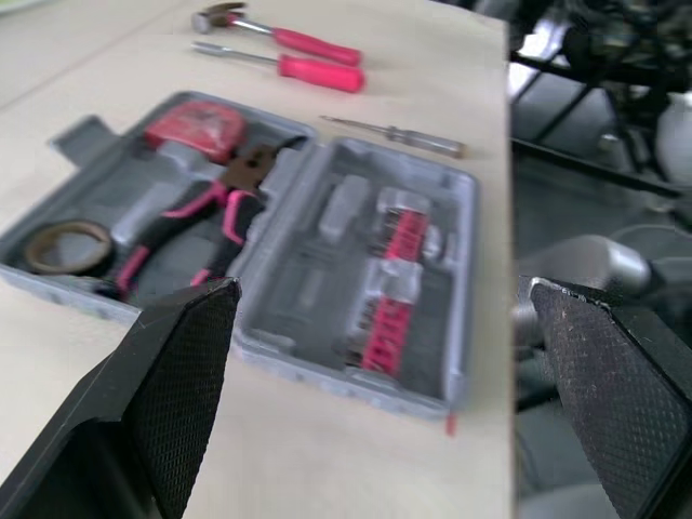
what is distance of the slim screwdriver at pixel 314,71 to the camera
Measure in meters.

0.41 meters

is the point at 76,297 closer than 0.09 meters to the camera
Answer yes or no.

no

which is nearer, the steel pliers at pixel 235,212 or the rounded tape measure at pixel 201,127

the steel pliers

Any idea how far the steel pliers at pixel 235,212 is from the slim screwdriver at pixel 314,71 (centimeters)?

22 centimeters

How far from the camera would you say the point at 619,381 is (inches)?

3 inches

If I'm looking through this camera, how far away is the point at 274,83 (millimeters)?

406 millimeters

